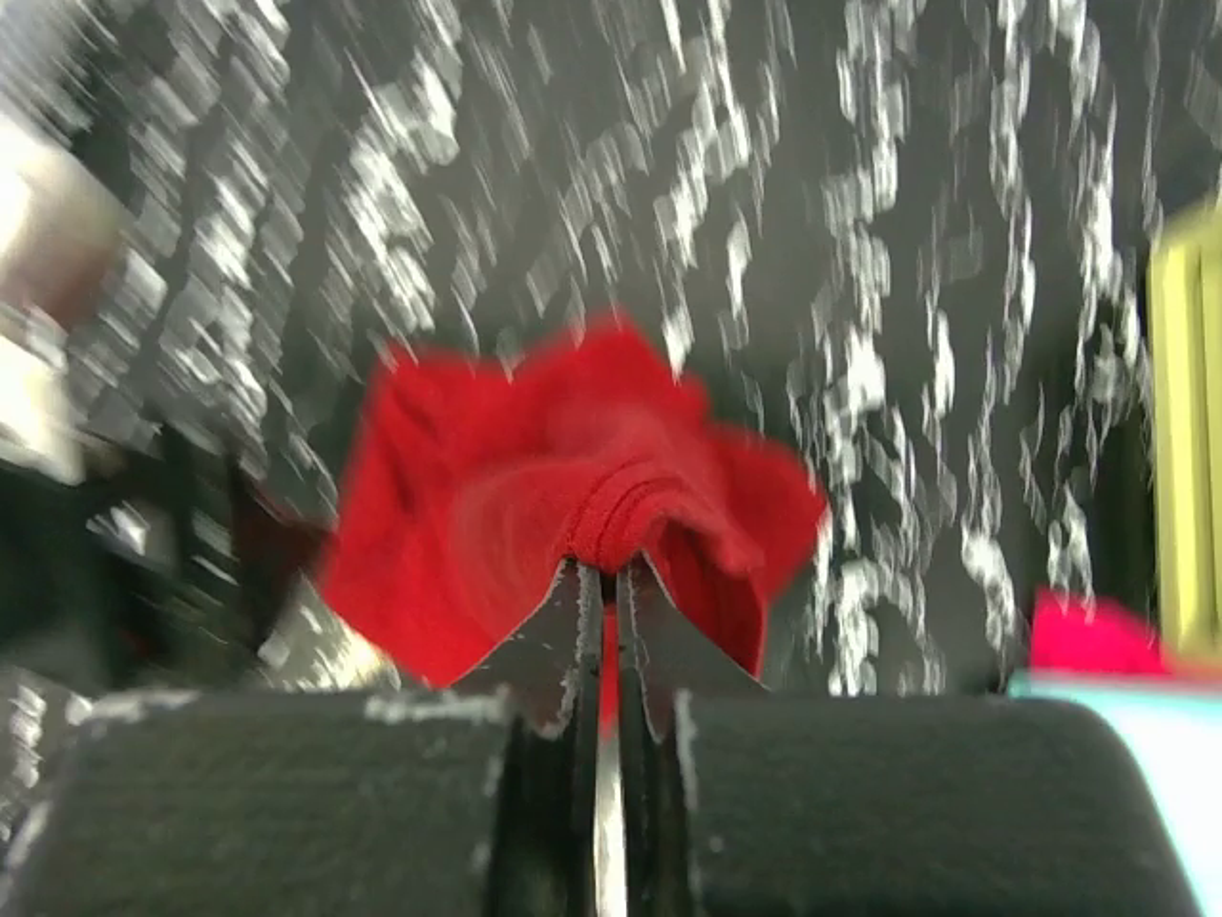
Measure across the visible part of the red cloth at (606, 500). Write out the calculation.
Real span ≈ 29.4 cm
Opposite edges: (341, 513), (816, 490)
Span in the image = √((816 − 341)² + (513 − 490)²) = 476 px
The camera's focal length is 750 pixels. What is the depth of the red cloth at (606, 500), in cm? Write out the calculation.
Depth = focal length × real span ÷ span in the image = 750 × 29.4 ÷ 476 = 46.3 cm
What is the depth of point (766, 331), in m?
0.497
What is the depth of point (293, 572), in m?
0.267
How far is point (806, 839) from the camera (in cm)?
3.3
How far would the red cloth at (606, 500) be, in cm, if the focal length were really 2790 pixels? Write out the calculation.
Depth = focal length × real span ÷ span in the image = 2790 × 29.4 ÷ 476 = 172.3 cm
